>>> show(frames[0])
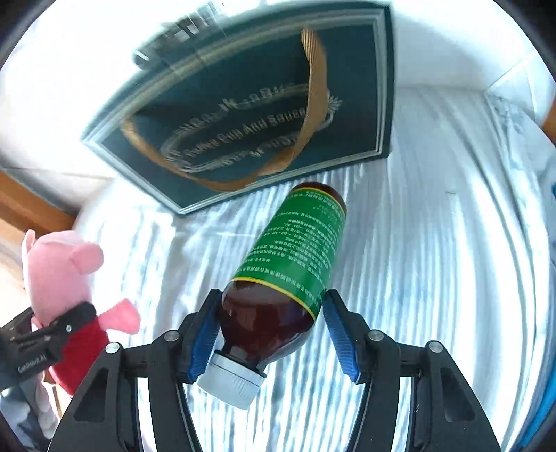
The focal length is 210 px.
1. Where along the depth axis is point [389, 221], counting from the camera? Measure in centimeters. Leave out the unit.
24.7
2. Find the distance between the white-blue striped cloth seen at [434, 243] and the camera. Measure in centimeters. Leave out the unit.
21.1
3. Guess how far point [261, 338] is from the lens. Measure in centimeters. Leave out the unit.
9.4
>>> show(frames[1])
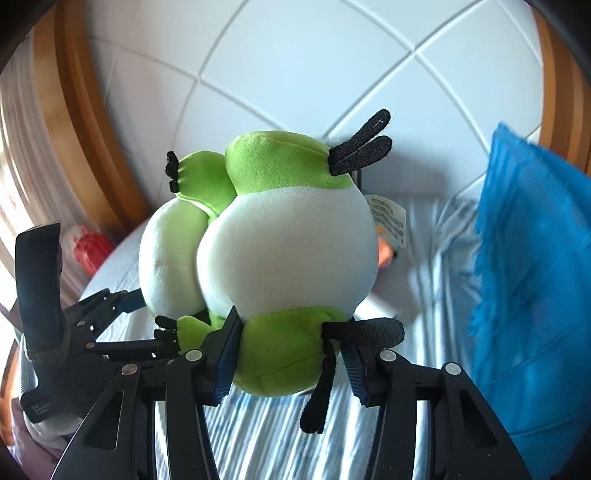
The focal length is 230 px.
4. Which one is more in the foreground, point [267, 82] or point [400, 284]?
point [400, 284]
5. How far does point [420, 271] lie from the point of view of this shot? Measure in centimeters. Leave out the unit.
39.8
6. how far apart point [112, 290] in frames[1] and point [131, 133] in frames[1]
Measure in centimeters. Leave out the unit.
59.1
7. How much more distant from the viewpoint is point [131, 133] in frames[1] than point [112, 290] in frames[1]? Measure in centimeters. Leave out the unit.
10.1
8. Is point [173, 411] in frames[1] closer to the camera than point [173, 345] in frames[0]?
yep
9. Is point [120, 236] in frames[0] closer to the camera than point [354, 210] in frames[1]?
nope
